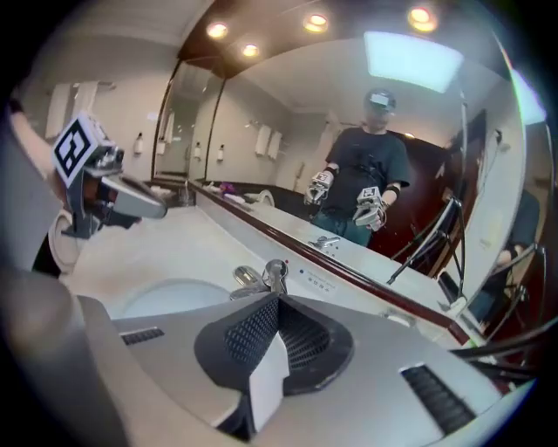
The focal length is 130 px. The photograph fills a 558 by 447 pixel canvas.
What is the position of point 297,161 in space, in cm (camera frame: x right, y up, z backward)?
(26.3, 93.3, -183.6)

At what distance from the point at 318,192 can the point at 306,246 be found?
0.40 m

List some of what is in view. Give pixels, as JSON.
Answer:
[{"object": "faucet", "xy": [261, 277]}]

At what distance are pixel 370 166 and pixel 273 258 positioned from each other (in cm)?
75.1

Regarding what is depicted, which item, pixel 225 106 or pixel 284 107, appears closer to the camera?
pixel 225 106

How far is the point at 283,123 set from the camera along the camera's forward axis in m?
1.67

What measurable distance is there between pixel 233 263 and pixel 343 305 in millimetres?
343

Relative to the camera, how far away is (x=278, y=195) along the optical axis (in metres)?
2.01

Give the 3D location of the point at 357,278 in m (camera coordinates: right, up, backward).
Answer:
(0.174, -0.122, -0.261)

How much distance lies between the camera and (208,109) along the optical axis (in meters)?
0.97

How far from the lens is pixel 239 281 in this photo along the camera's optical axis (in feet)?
1.09

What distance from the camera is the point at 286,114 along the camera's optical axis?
64.32 inches

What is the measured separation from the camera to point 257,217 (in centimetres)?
43.8

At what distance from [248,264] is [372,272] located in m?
0.50

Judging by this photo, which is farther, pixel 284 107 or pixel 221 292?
pixel 284 107

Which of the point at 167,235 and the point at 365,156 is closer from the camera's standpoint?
the point at 167,235

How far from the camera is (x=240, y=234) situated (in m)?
0.50

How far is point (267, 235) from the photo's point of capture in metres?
0.40
